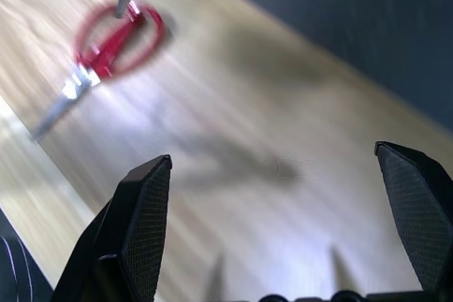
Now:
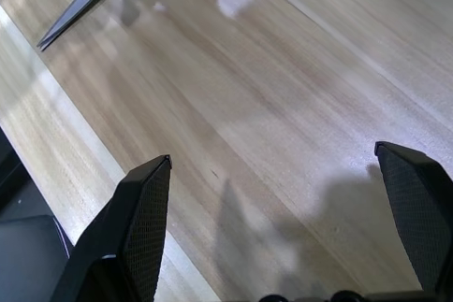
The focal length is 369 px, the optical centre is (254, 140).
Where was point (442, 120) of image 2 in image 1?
[295, 144]
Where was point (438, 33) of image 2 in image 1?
[293, 96]
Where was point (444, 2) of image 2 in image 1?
[296, 79]
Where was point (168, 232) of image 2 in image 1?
hidden
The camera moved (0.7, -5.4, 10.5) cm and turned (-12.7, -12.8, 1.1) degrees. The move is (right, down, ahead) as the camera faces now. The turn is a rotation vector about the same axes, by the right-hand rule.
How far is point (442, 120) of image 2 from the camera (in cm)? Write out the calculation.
Match in image 1: (295, 144)
Lens distortion: small
Corrected for the turn = (295, 144) rotated by (12.7, 12.8, -1.1) degrees = (384, 57)
Shift in y = 57 - 120 = -63 px
Pixels from centre = 57 - 140 = -83 px
Depth = (focal length * move down - pixels from centre * move ahead) / shift = (369 * (-5.4) - (-83) * 10.5) / (-63) = (-1992.6 - (-871.5)) / (-63) = -1121.1 / (-63) = 17.8 cm
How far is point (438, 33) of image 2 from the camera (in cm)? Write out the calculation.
Match in image 1: (293, 96)
Lens distortion: small
Corrected for the turn = (293, 96) rotated by (12.7, 12.8, -1.1) degrees = (383, 3)
Shift in x = 383 - 438 = -55 px
Pixels from centre = 383 - 254 = 129 px
Depth = (focal length * move right - pixels from centre * move ahead) / shift = (369 * 0.7 - 129 * 10.5) / (-55) = (258.3 - 1354.5) / (-55) = -1096.2 / (-55) = 19.9 cm
